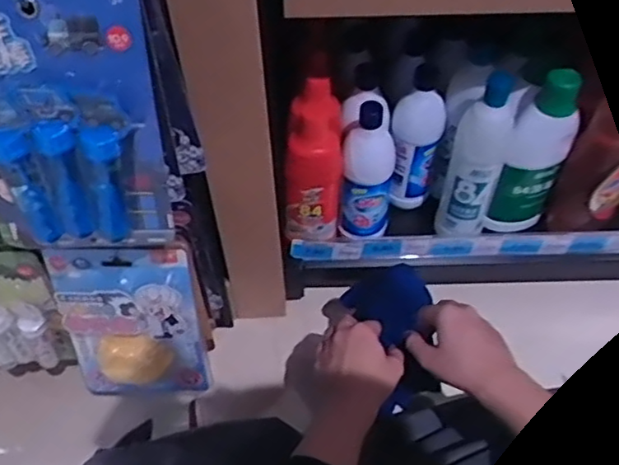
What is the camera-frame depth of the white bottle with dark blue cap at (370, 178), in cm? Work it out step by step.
Edges: (372, 100), (365, 239)
Real span across the line of sight ≈ 17.1 cm
Apparent span = √((372 - 365)² + (239 - 100)²) = 139 px
Focal length ≈ 620 px
Distance from the camera = focal length · real span / apparent span = 620 · 17.1 / 139 = 76.3 cm
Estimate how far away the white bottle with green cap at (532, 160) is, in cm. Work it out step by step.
Edges: (566, 68), (512, 232)
Real span across the line of sight ≈ 21.2 cm
Apparent span = √((566 - 512)² + (232 - 68)²) = 173 px
Distance from the camera = focal length · real span / apparent span = 620 · 21.2 / 173 = 76.0 cm
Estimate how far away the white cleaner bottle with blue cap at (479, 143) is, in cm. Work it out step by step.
Edges: (499, 70), (456, 236)
Real span across the line of sight ≈ 20.9 cm
Apparent span = √((499 - 456)² + (236 - 70)²) = 171 px
Distance from the camera = focal length · real span / apparent span = 620 · 20.9 / 171 = 75.8 cm
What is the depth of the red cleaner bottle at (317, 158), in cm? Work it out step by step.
Edges: (313, 78), (313, 240)
Real span across the line of sight ≈ 19.7 cm
Apparent span = 240 - 78 = 162 px
Distance from the camera = focal length · real span / apparent span = 620 · 19.7 / 162 = 75.4 cm
